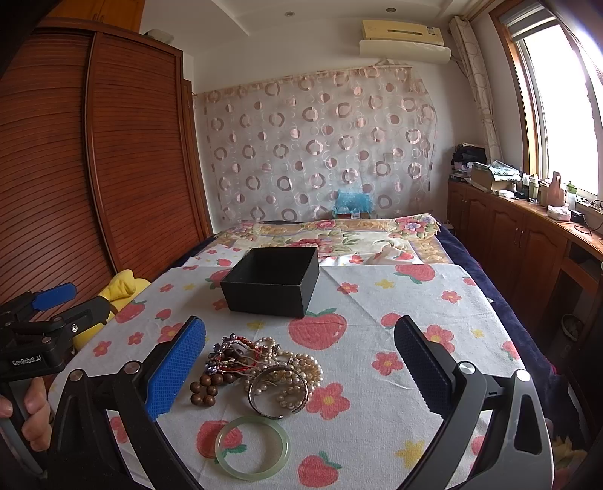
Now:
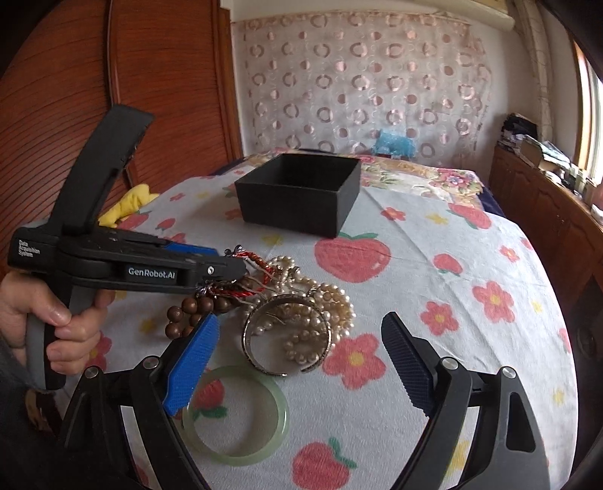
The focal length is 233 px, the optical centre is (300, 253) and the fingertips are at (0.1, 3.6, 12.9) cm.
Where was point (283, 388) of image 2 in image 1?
[282, 425]
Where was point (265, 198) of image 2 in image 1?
[244, 293]
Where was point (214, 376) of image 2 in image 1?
[232, 425]
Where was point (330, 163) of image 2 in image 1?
[292, 255]
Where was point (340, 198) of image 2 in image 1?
[303, 289]
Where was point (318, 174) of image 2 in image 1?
[283, 264]
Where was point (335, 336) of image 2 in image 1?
[311, 388]
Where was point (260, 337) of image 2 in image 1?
[259, 395]
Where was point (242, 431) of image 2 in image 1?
[259, 457]
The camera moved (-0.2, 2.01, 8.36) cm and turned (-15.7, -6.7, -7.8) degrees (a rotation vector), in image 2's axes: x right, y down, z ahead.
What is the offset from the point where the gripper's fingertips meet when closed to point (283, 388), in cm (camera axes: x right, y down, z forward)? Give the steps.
Same point in image 1: (282, 425)
Lens distortion: too large to triangulate
Estimated depth ≈ 13.4 cm
Right of the camera ≈ -1.1 cm
Down from the camera ≈ 8.8 cm
From the fingertips = (right, down, depth) − fingertips = (-1.1, 8.8, 13.4) − (0.1, 3.6, 12.9) = (-1.2, 5.2, 0.5) cm
Between the fingers? no
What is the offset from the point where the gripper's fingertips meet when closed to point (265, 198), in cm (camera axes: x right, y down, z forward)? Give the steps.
Same point in image 1: (244, 293)
Lens distortion: too large to triangulate
Estimated depth ≈ 25.8 cm
Right of the camera ≈ -4.0 cm
Down from the camera ≈ -6.4 cm
From the fingertips = (right, down, depth) − fingertips = (-4.0, -6.4, 25.8) − (0.1, 3.6, 12.9) = (-4.1, -10.0, 12.9) cm
Between the fingers? no
